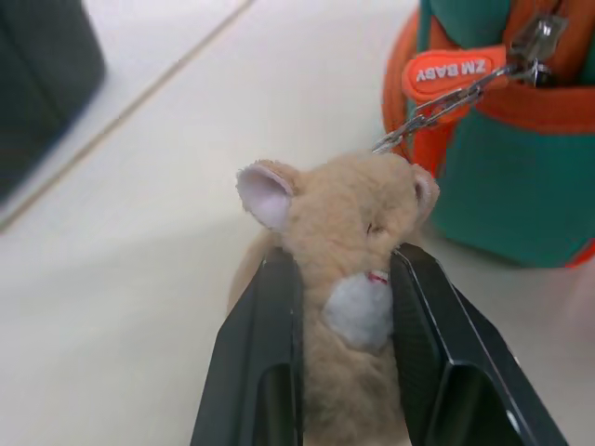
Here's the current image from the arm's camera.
Question: Figure out whether the plush @ (344, 233) or point (495, 348) is nearer the camera.
Answer: point (495, 348)

Question: Figure out whether point (51, 190) or point (361, 283) is nearer the camera.
Answer: point (361, 283)

Question: Figure out whether point (217, 360) or point (306, 212) is nearer the camera.
Answer: point (217, 360)

